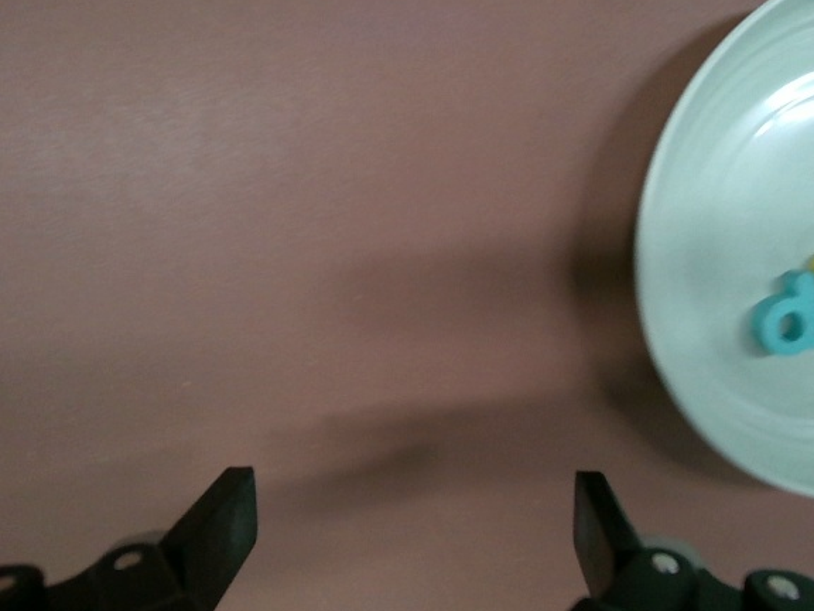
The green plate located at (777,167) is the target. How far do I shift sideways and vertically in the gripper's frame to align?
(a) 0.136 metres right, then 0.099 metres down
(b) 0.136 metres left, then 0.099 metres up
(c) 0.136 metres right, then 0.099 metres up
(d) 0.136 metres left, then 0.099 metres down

c

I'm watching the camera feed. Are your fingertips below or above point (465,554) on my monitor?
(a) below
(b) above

b

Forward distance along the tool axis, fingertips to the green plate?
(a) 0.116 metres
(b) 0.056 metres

b

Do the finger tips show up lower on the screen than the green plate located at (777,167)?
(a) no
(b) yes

b

